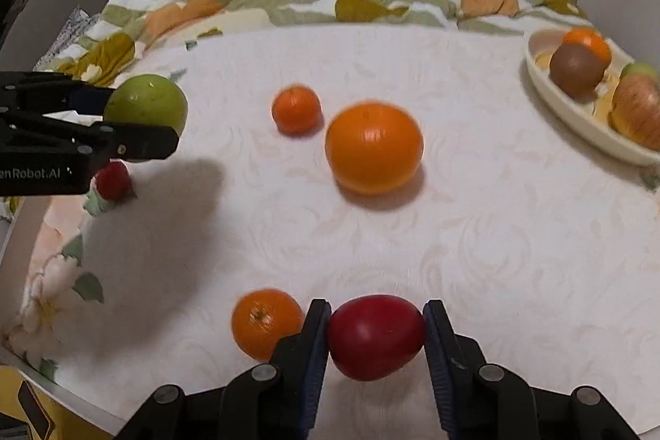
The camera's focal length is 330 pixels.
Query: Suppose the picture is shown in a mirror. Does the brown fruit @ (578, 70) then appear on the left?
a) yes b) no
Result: a
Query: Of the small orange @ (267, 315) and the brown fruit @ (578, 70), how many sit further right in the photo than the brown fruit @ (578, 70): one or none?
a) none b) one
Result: a
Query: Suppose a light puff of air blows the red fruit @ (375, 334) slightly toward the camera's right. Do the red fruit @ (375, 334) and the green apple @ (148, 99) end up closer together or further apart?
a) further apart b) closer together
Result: a
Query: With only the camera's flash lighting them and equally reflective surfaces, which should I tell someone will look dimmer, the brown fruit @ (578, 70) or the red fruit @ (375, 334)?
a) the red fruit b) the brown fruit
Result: b
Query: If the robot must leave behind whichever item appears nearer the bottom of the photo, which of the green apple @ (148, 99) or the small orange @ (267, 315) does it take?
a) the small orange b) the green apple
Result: b
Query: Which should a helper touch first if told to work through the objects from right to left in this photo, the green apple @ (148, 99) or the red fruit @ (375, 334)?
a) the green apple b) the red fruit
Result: b
